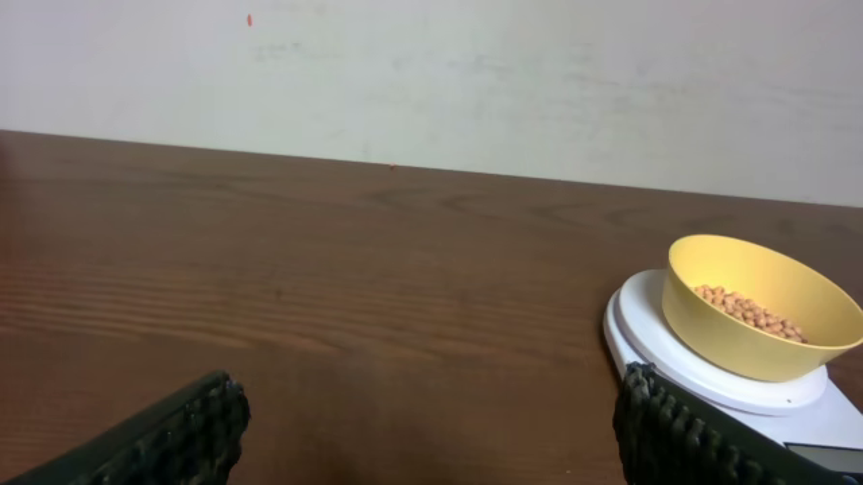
(1) Along the approach axis only, how far from the fingertips to the pale yellow bowl at pixel (711, 260) (cm)?
Solution: Looks like 23.4 centimeters.
(2) How far in front of the end effector tip, along its axis, is the white kitchen scale at pixel (798, 410) (cm)?
Solution: Looks like 13.2 centimeters.
(3) Sideways move to line up with the white kitchen scale at pixel (798, 410), please. Give it in cm.
Solution: About 23.3 centimeters right.
(4) does the gripper need to shift right to line up with the pale yellow bowl at pixel (711, 260)
(Y/N)
Solution: Y.
